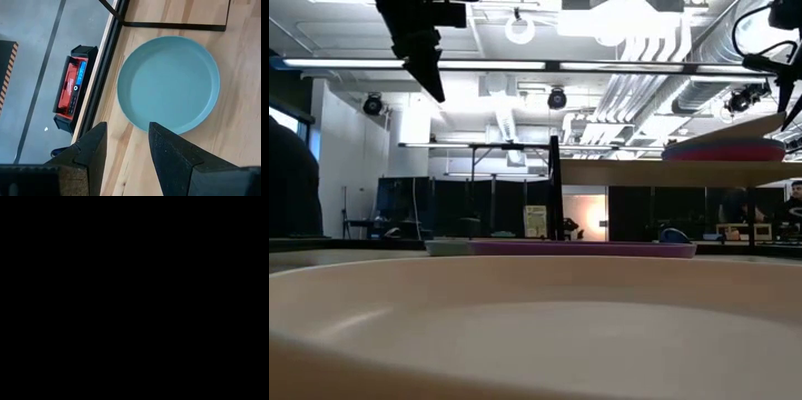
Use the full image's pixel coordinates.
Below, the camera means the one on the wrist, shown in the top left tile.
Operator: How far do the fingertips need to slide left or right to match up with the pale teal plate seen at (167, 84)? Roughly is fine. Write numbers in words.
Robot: Ninety-one millimetres to the right
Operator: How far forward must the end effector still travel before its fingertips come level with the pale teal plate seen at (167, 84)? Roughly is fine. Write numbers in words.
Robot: Two hundred thirty millimetres
